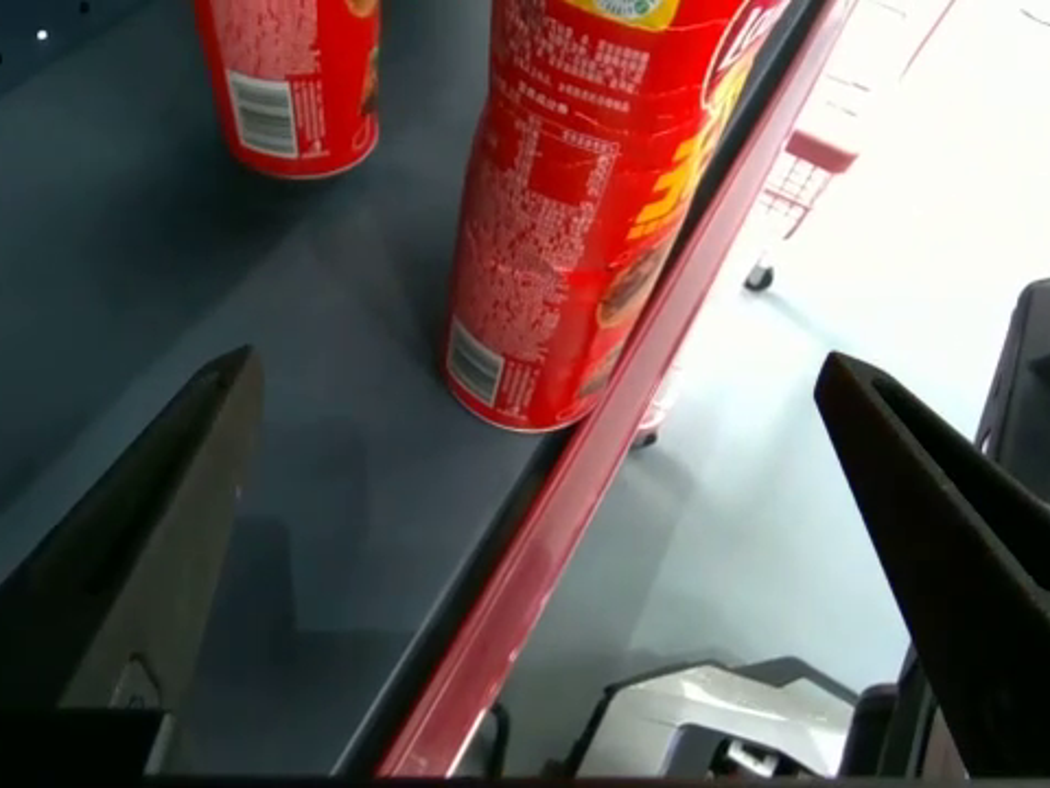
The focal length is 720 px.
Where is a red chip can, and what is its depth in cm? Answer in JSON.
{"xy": [289, 47], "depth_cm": 24.1}
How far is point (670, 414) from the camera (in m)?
1.349
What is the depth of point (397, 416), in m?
0.266
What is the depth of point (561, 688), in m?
1.078
